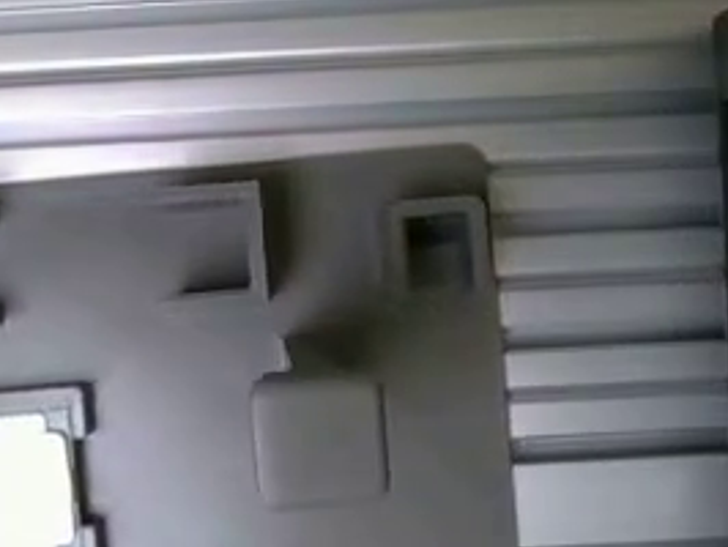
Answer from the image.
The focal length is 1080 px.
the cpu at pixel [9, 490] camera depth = 34.4 cm
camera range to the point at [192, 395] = 36.2 cm
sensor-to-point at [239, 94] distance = 37.1 cm
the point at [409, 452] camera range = 37.1 cm
